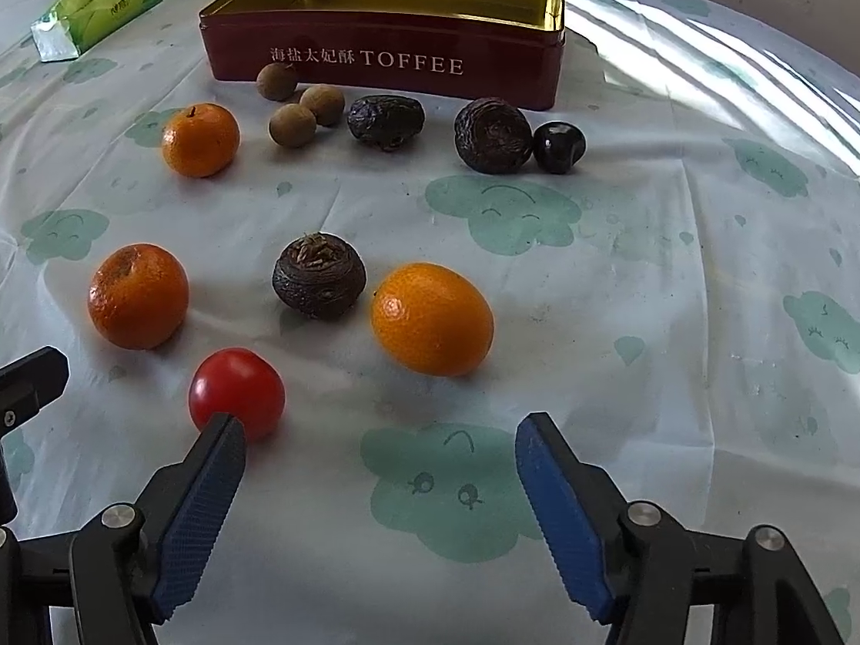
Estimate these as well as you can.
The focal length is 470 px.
**Does a rightward nudge carry the red tomato near (235,383) toward the centre or away from the centre of the image?**
toward the centre

**To put a marker next to the orange near (432,320) on the side farthest from the red tomato near (235,383), should it go on the right or left of the orange near (432,320) in the photo?**
right

